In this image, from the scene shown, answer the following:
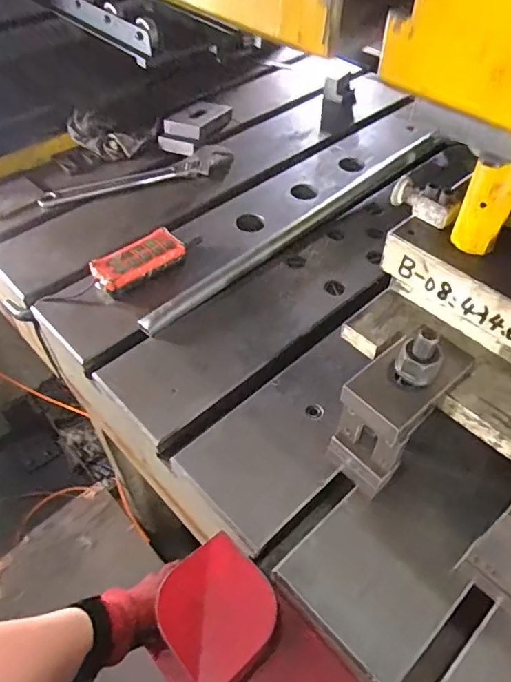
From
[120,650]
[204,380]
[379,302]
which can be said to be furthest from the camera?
[204,380]

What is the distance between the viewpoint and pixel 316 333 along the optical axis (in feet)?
2.843

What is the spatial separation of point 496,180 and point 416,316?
0.698 ft

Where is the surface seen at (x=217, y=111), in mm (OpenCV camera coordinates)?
(-96, -584, 1308)

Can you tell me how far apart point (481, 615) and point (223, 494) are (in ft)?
1.116

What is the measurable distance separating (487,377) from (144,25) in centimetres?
81.4

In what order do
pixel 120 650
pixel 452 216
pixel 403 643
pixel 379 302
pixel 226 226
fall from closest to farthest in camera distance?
pixel 120 650, pixel 403 643, pixel 452 216, pixel 379 302, pixel 226 226

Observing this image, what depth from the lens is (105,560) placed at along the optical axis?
134.5 centimetres

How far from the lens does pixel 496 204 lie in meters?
0.552

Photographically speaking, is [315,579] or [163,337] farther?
[163,337]

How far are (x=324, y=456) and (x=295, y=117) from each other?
1.013 meters

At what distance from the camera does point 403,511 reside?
65.2cm

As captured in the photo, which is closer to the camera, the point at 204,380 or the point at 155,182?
the point at 204,380

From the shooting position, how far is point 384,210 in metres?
1.152

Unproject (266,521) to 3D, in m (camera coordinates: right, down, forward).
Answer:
(0.015, 0.238, 0.674)

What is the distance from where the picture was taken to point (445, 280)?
0.605 metres

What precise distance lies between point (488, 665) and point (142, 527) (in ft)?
3.342

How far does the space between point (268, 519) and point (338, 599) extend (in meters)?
0.129

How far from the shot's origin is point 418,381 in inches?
23.24

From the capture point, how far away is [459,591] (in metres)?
0.595

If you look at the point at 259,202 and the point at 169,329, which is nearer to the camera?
the point at 169,329

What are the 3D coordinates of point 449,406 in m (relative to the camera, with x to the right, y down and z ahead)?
(0.233, 0.078, 0.615)

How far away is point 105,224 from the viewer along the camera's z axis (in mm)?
1033
